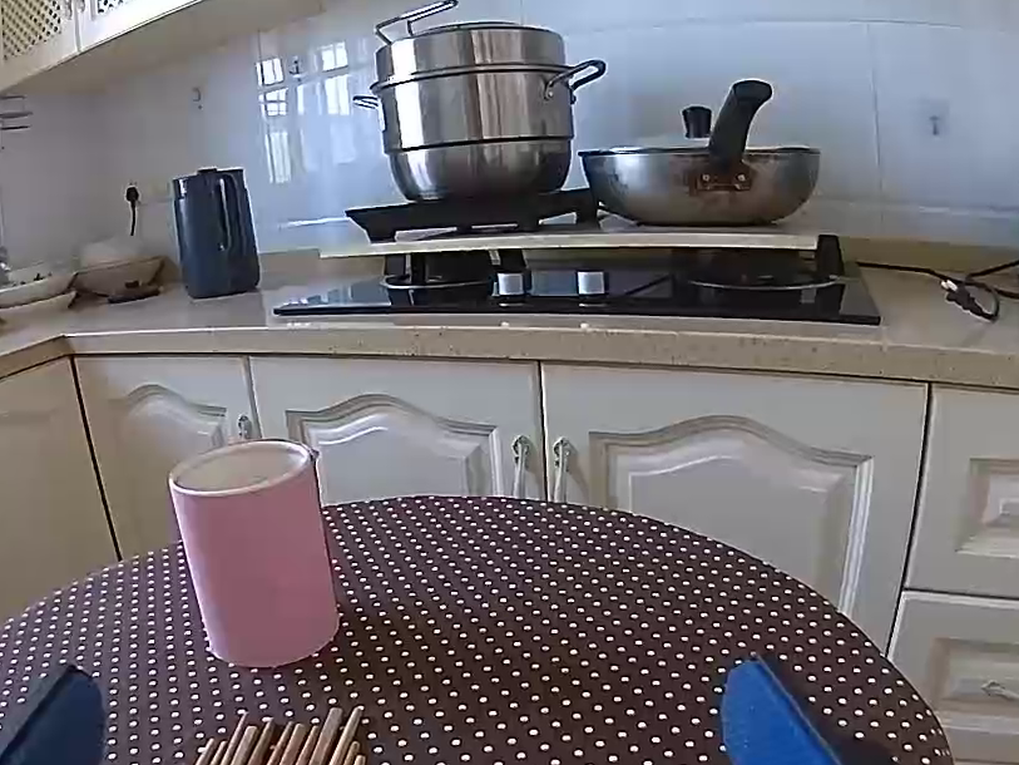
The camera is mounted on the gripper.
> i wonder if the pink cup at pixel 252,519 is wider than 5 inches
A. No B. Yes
A
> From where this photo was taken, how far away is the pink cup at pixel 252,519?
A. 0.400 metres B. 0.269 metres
A
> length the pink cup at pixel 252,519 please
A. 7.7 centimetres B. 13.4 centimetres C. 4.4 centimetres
B
